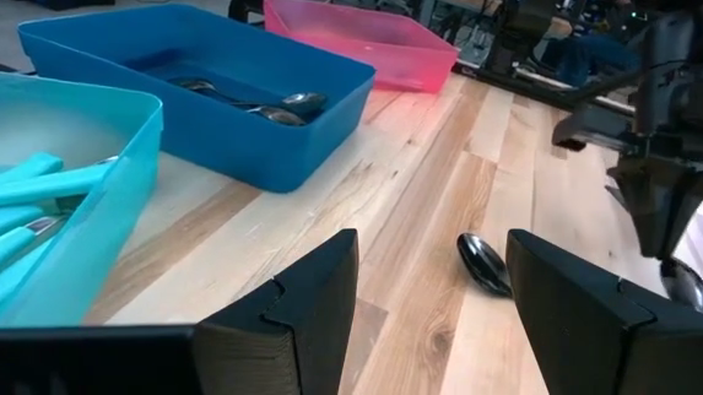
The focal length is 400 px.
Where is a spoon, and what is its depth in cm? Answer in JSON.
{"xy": [484, 261], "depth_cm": 28.7}
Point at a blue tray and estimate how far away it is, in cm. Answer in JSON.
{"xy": [126, 49], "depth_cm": 40.0}
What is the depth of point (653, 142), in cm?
28.5
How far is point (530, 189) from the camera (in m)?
0.427
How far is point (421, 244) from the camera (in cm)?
31.0
